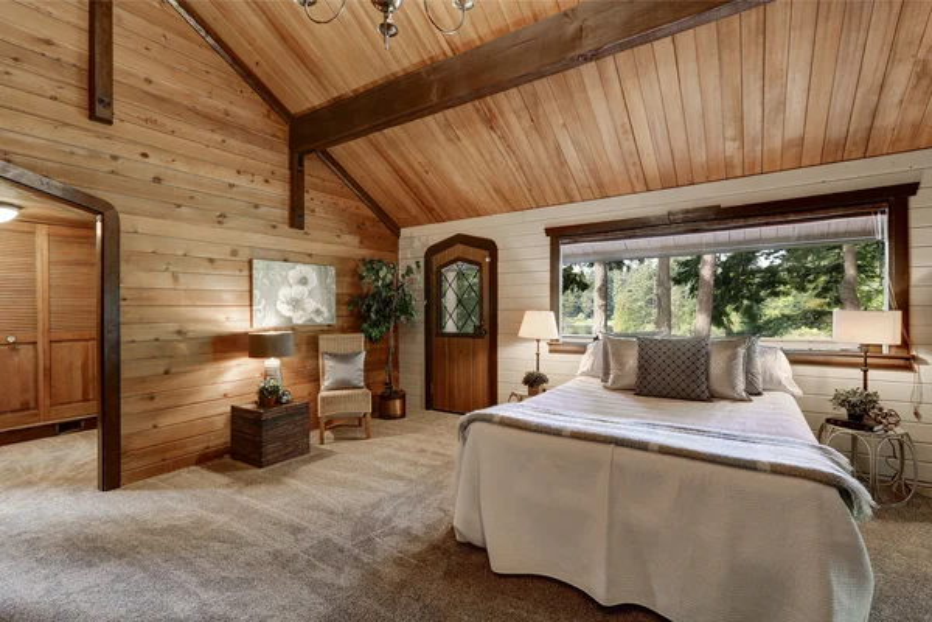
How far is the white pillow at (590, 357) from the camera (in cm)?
380.7
